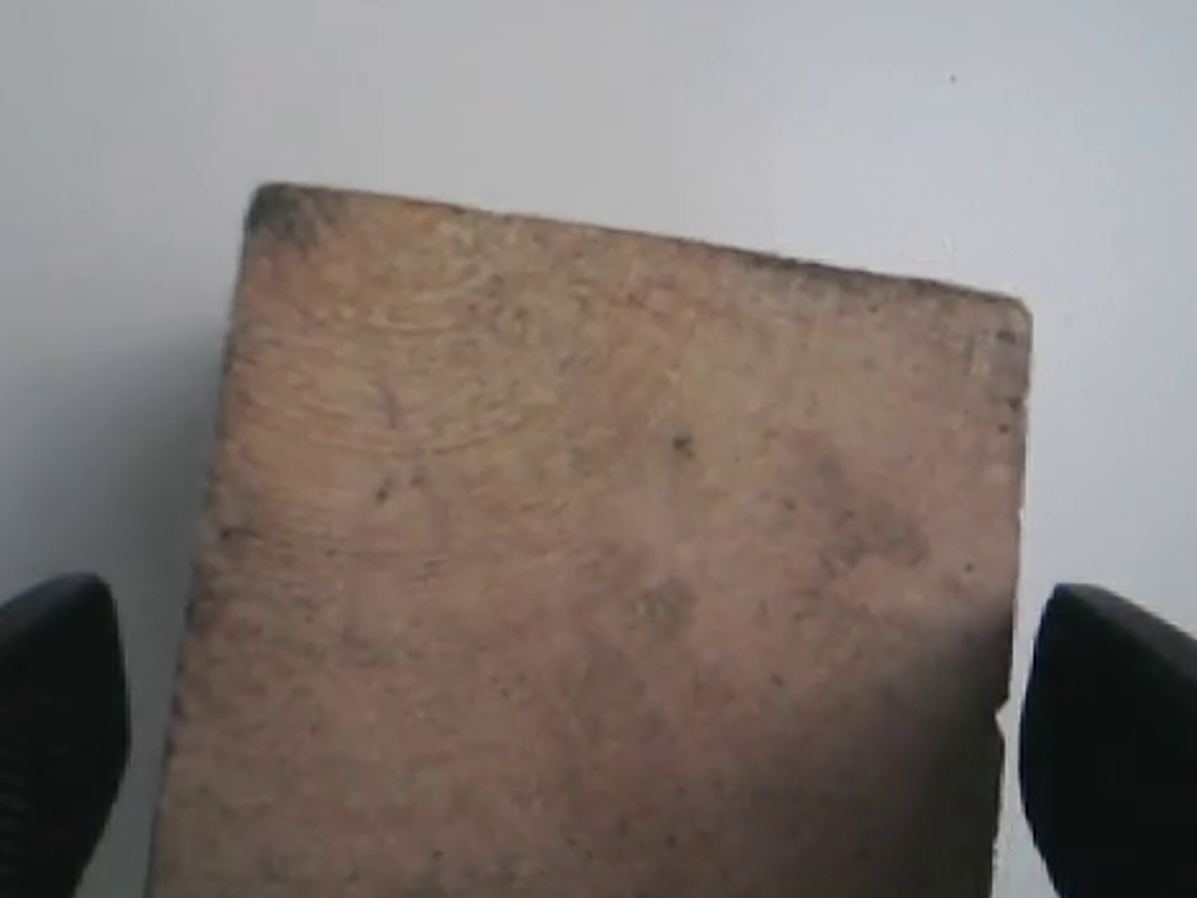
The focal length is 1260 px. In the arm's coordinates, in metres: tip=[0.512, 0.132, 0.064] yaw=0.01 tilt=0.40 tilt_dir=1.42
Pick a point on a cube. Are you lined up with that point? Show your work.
Cube: pixel (602, 628)
Where the gripper would land: (577, 737)
Gap right in the picture: about -0.001 m
Gap up in the picture: about 0.013 m
Picture right, in the arm's axes = (cos(yaw), sin(yaw)) = (cos(0.01), sin(0.01)) = (1.000, 0.010)
Picture up, in the arm's axes = (-sin(yaw), cos(yaw)) = (-0.010, 1.000)
Move = gap right * picture right + gap up * picture up = -0.001 * (1.000, 0.010) + 0.013 * (-0.010, 1.000) = (-0.001, 0.013) m
Target = tip + move = (0.512, 0.132) + (-0.001, 0.013) = (0.511, 0.145) m
Length of the move = sqrt((-0.001)^2 + 0.013^2) = 0.013 m
Lined up (within 0.02 m)? 0.013 < 0.02, so yes
